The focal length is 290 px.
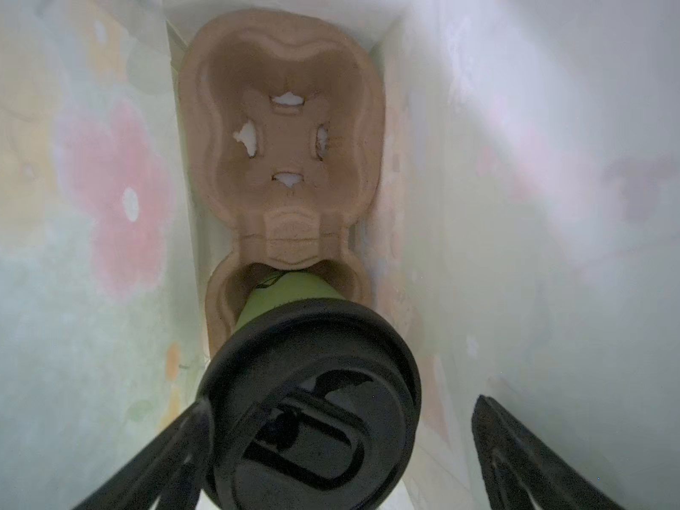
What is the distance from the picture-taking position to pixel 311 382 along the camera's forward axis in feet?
0.300

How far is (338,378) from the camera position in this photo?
0.303 feet

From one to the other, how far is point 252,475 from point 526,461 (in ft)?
0.255

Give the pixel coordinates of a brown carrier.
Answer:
(280, 132)

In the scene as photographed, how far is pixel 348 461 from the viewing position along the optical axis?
9.7 cm

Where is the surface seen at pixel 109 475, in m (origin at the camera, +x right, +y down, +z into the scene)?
(-0.114, 0.102, 0.144)

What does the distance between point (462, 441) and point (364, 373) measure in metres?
0.031

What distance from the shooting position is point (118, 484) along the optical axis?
0.195 ft

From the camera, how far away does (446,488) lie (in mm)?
151

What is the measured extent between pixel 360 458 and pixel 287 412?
0.098 feet

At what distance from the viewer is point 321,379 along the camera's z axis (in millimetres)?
92

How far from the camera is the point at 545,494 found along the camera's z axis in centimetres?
6.2

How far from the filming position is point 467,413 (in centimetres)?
12.5

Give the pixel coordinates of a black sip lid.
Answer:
(310, 406)

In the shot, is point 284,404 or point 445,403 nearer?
point 284,404

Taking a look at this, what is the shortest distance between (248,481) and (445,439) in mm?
63

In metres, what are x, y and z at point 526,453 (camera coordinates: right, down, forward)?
(0.044, 0.044, 0.068)
